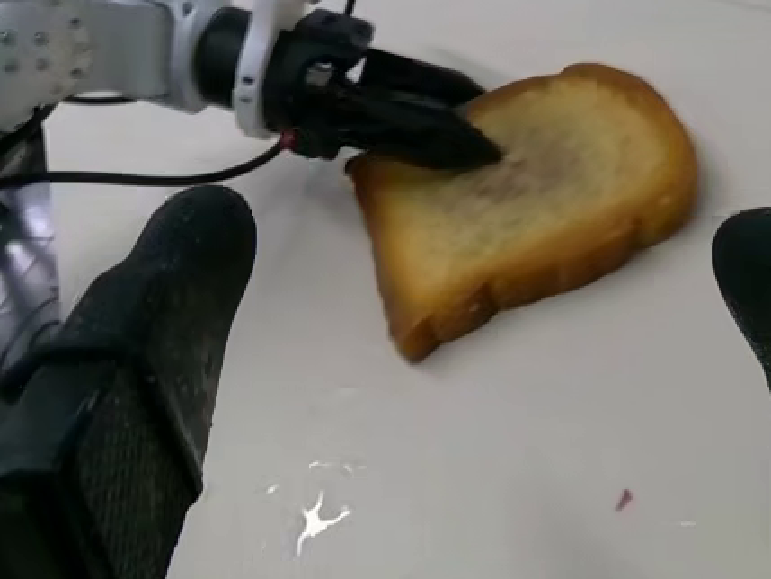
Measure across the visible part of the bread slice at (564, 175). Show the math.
True span ≈ 13.6 cm
Edges: (376, 262), (680, 123)
Span in pixels = √((680 - 376)² + (262 - 123)²) = 334 px
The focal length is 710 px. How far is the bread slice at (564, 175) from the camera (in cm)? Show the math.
Distance = focal length · true span / span in pixels = 710 · 13.6 / 334 = 28.9 cm
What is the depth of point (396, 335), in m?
0.266
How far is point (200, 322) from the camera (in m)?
0.082
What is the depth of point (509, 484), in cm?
21.9
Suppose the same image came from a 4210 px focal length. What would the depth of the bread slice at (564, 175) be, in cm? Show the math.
Distance = focal length · true span / span in pixels = 4210 · 13.6 / 334 = 171.4 cm
